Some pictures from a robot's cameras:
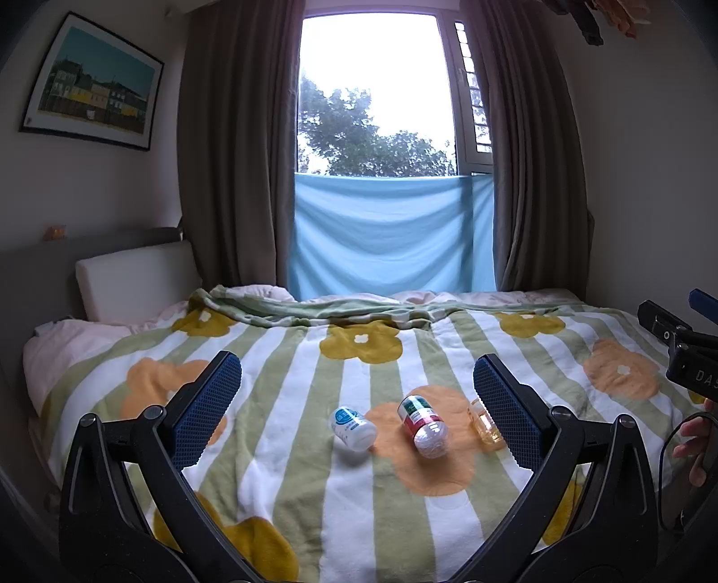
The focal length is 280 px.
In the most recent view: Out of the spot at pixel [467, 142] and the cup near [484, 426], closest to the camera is the cup near [484, 426].
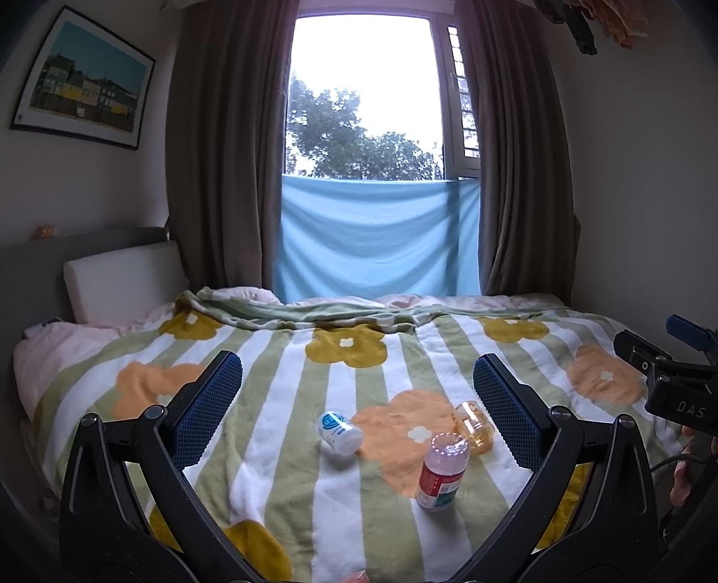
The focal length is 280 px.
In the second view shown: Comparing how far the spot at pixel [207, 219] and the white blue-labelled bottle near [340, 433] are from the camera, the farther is the spot at pixel [207, 219].
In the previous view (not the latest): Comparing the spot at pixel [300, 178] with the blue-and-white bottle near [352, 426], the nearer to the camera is the blue-and-white bottle near [352, 426].
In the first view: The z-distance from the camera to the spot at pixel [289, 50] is 1.23 m.
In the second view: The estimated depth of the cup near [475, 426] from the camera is 0.41 m.
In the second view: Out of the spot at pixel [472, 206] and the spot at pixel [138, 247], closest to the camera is the spot at pixel [138, 247].
